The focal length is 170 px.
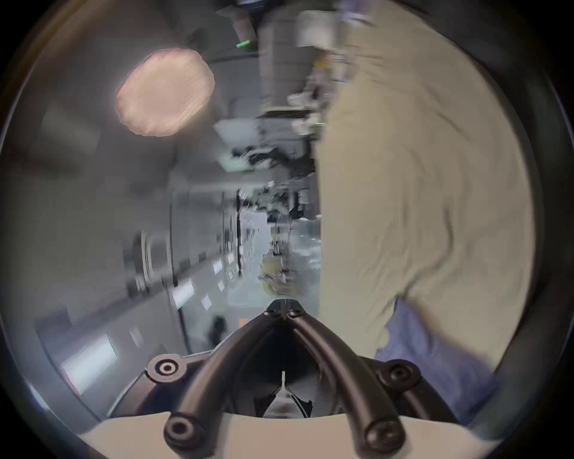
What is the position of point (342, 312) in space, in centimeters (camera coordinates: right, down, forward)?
(27.6, 41.2, 75.4)

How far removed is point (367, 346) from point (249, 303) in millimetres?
7701

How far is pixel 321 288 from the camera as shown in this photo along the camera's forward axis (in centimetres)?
115.3

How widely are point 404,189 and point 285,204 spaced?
14.406 ft

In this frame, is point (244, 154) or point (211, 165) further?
point (211, 165)

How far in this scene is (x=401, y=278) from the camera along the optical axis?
0.375 m

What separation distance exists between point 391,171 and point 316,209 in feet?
9.107

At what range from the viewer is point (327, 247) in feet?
3.415

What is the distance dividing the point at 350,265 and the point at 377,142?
504mm

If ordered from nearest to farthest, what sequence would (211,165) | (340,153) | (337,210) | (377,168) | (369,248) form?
(377,168)
(369,248)
(340,153)
(337,210)
(211,165)

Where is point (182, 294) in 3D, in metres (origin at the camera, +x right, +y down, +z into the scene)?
(-2.943, 1.820, 3.963)

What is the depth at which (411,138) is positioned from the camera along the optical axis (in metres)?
0.299

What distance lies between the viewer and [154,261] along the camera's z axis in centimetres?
274.4

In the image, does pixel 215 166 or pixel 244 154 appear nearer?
pixel 244 154

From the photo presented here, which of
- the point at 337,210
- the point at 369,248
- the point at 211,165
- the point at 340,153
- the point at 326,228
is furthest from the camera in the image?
the point at 211,165

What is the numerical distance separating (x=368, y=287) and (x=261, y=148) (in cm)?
273.7

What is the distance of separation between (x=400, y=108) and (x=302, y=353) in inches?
20.98

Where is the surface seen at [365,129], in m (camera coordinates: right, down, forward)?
(0.278, -0.360, 0.495)

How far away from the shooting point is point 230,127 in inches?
106.76

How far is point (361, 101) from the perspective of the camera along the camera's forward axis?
1.540 feet

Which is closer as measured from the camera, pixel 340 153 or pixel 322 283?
pixel 340 153

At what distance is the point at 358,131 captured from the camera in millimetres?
548

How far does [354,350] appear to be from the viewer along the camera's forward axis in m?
0.571
